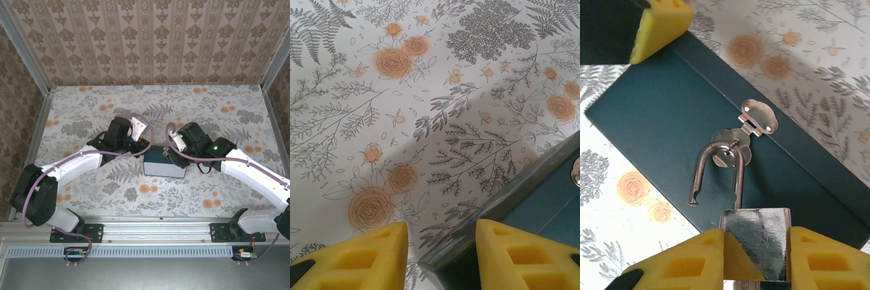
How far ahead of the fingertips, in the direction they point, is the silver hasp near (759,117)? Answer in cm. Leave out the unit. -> 5.1
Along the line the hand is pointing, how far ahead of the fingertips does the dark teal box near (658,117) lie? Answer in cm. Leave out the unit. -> 6.1
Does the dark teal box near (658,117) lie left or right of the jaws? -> left
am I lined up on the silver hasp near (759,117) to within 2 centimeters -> No
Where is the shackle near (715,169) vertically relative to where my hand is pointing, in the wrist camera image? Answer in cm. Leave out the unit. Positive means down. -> -0.8
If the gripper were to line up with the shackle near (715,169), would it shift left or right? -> left
